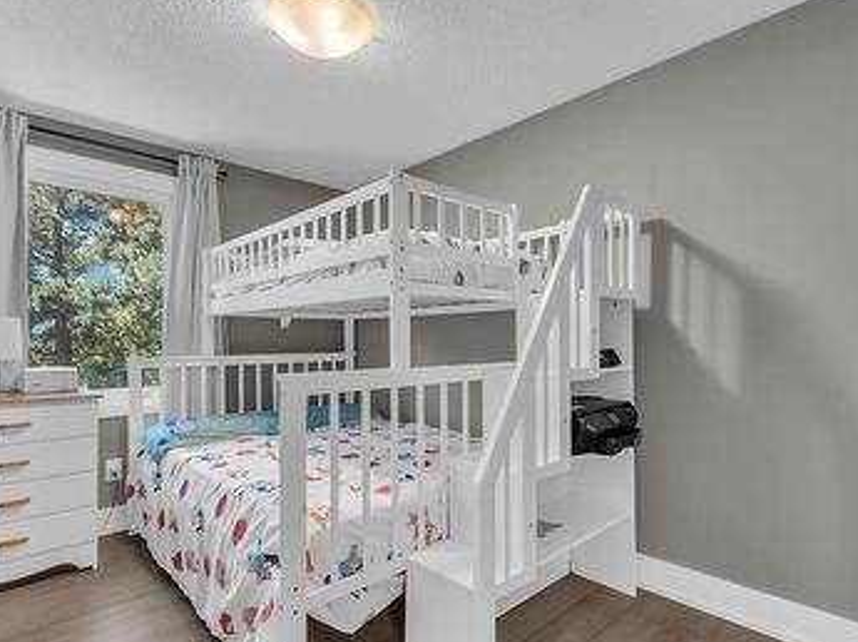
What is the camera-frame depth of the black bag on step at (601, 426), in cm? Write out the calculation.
Edges: (571, 428), (640, 428)
Real span across the line of sight ~ 27.5 cm
Span in the image = 640 - 571 = 69 px
Focal length ~ 510 px
Depth = focal length * real span / span in the image = 510 * 27.5 / 69 = 203.3 cm
